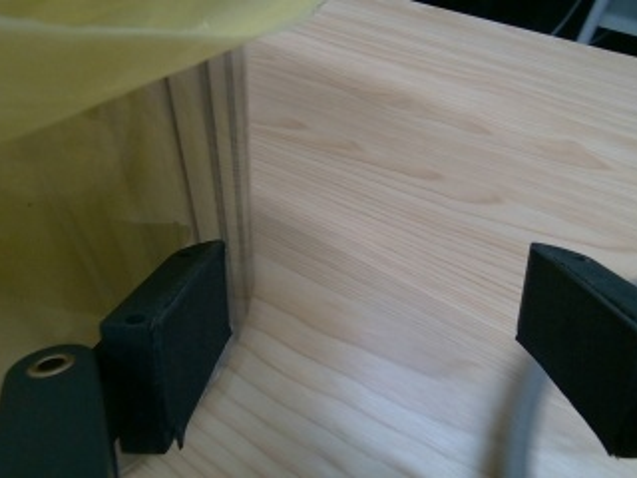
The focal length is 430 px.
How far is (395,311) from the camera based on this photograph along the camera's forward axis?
0.560 feet

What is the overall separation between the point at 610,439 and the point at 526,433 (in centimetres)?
7.8

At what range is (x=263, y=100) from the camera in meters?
0.277

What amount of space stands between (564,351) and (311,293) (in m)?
0.108

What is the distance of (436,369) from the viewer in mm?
154

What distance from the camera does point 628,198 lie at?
8.68 inches

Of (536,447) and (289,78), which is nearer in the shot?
(536,447)

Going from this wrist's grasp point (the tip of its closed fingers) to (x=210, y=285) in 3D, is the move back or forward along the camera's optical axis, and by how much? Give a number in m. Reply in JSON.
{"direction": "back", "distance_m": 0.025}

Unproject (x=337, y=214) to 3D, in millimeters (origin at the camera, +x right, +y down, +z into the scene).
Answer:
(9, -12, 208)

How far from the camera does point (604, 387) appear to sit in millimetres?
70

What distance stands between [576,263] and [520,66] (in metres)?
0.292

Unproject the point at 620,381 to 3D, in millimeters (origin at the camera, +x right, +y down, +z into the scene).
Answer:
(48, 23, 66)

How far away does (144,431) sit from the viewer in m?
0.069

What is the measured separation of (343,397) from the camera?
148 millimetres

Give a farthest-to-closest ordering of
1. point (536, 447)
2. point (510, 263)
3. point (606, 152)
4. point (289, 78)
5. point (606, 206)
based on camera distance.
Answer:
point (289, 78) → point (606, 152) → point (606, 206) → point (510, 263) → point (536, 447)

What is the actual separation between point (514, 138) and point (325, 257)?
0.149 metres

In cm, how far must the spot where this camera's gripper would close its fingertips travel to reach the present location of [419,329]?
6.6

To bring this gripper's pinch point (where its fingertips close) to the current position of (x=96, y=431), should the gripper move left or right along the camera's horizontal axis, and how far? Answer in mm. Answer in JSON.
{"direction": "left", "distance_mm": 40}

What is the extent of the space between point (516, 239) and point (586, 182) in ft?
0.225

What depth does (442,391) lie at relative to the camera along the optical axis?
14.9 cm

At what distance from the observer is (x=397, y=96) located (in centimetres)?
28.5

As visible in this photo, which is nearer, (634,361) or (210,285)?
(634,361)

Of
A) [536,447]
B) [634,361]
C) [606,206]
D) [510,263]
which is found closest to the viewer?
[634,361]

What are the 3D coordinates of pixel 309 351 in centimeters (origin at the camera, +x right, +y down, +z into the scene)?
(-0.3, 4.1, 15.9)

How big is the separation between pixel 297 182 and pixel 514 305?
0.118 m

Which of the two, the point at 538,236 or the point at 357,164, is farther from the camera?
the point at 357,164

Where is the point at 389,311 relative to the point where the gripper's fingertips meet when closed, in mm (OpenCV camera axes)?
(14, 22, 59)
